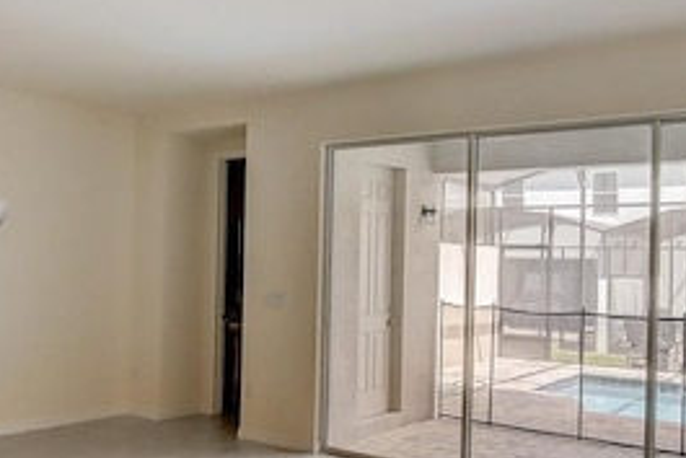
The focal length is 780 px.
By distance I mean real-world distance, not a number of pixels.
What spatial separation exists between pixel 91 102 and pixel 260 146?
61.1 inches

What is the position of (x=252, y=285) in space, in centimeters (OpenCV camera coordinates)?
(-76, 48, 648)

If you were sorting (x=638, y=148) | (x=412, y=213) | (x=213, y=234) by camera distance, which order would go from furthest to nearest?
1. (x=213, y=234)
2. (x=412, y=213)
3. (x=638, y=148)

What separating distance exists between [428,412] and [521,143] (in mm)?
2151

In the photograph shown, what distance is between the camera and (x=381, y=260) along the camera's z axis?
20.9 ft

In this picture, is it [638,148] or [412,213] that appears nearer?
[638,148]

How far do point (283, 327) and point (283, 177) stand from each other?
1.20m

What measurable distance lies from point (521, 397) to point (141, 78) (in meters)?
3.54

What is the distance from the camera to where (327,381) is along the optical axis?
238 inches

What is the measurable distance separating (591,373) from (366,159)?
2.35 m

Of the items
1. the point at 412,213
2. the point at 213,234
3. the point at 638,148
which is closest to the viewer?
the point at 638,148

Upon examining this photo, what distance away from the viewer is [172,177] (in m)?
7.10

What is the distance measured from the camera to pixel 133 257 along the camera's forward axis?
7.24m

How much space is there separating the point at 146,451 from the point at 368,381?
5.92 ft

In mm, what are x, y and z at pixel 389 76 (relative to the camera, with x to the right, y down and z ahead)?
(322, -1087, 5658)

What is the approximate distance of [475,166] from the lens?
547 cm

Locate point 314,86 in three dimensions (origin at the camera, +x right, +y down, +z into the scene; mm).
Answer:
(-228, -1083, 6016)

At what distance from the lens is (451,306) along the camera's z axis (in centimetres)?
564

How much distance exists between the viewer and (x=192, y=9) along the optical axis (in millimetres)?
4152

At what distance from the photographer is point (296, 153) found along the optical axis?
6.20m

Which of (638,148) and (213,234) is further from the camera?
(213,234)

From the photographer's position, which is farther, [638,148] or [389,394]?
[389,394]

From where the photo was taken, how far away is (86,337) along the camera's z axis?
6.81m
